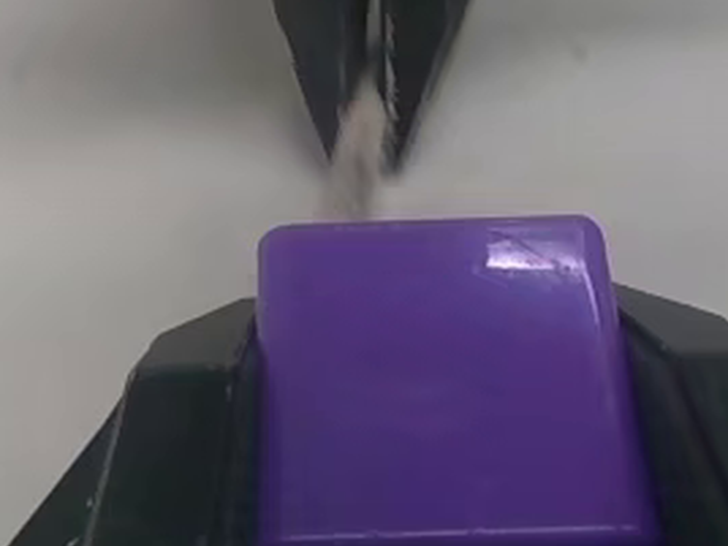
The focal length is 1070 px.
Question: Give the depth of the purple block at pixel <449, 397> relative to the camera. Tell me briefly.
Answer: The camera sees the purple block at pixel <449, 397> at a depth of 3.1 inches.

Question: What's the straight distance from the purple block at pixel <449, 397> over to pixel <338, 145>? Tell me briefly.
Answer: The real-world distance between the purple block at pixel <449, 397> and pixel <338, 145> is approximately 2.0 inches.

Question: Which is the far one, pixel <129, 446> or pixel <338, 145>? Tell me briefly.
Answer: Ranking pixel <129, 446> and pixel <338, 145> by depth, the farther comes out as pixel <338, 145>.

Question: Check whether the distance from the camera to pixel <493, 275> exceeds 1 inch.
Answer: Yes

